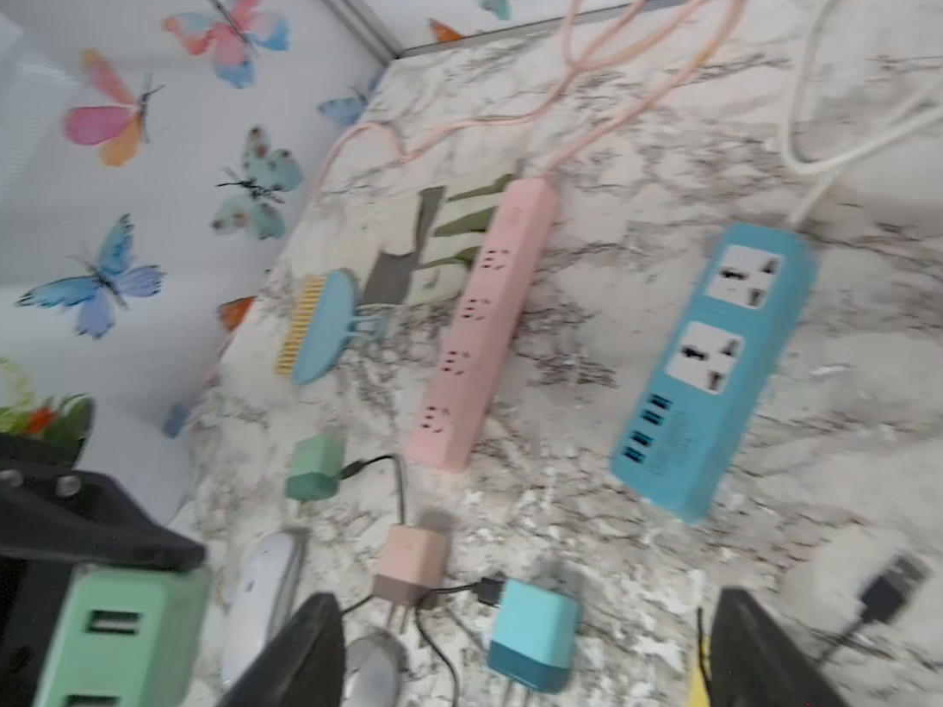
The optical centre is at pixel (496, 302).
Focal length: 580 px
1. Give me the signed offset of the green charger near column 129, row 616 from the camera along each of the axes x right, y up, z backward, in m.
-0.094, -0.073, -0.143
